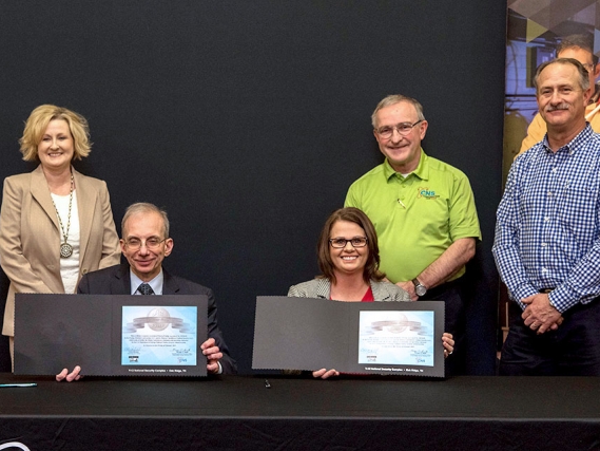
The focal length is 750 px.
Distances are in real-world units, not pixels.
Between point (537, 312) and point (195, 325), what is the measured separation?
1.34 meters

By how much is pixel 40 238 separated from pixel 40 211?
126mm

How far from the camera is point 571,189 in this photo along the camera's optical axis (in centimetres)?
281

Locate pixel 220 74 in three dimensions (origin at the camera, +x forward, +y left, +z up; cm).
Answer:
(379, 40, 77)

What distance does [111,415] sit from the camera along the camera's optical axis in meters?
1.82

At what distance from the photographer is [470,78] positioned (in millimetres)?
3735

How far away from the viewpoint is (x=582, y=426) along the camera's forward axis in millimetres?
1817

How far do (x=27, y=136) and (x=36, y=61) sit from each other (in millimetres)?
550

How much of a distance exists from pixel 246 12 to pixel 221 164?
777 millimetres

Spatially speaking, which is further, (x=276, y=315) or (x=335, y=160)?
(x=335, y=160)

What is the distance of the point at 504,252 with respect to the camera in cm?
297

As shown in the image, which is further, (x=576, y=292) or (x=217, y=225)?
(x=217, y=225)

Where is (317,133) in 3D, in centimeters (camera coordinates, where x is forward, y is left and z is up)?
(380, -9, 47)

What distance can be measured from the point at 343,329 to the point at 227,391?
39 centimetres

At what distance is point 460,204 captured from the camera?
3388mm

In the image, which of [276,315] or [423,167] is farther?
[423,167]

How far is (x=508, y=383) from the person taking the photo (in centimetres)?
222

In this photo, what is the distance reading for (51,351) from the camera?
218cm

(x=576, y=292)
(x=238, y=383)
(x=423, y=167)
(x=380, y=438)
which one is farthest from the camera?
(x=423, y=167)

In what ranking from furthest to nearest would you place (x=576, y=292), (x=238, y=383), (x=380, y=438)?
(x=576, y=292) > (x=238, y=383) > (x=380, y=438)

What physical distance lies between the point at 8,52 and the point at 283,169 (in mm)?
1497

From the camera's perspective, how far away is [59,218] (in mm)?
3395

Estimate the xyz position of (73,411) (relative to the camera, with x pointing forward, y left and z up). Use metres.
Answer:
(1.85, 0.56, -0.46)
